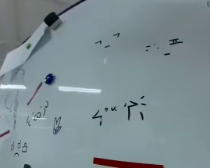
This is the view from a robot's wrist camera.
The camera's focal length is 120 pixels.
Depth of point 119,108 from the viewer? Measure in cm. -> 18.5 cm.
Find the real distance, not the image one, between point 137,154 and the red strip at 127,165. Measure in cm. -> It's about 2.2 cm.
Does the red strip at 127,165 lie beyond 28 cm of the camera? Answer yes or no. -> no
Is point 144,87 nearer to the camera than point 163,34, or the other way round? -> Point 144,87 is nearer.
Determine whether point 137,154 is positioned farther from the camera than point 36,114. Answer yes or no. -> no
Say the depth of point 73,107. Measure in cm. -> I'd estimate 22.6 cm.
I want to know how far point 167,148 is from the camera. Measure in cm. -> The depth is 12.8 cm.
